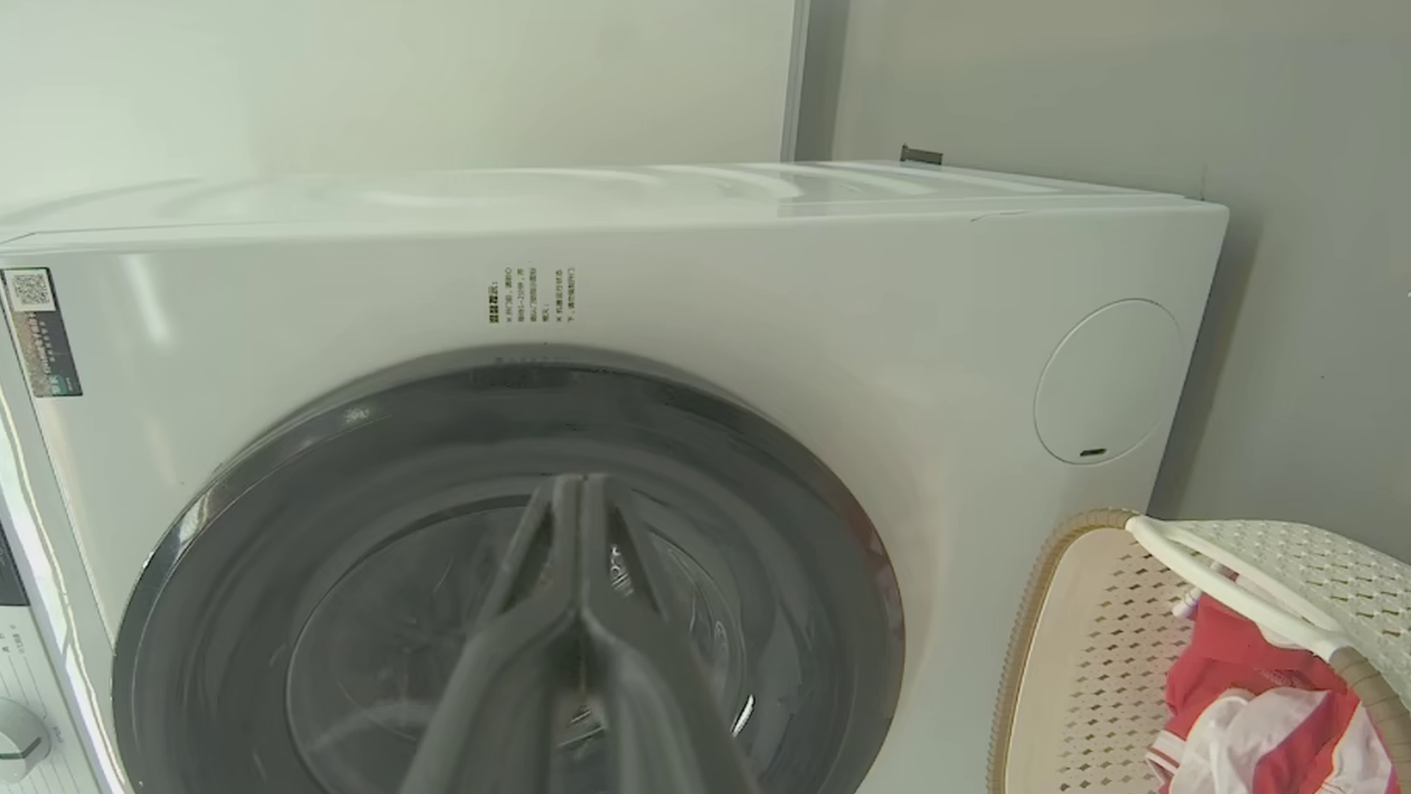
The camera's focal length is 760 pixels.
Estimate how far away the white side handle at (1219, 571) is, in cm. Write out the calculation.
True span ~ 10.4 cm
Opposite edges: (1132, 517), (1340, 648)
Apparent span = sqrt((1340 - 1132)**2 + (648 - 517)**2) = 246 px
Depth = focal length * true span / apparent span = 760 * 10.4 / 246 = 32.1 cm
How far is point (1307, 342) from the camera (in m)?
0.443
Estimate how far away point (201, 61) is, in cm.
92.0
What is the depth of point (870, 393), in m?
0.465
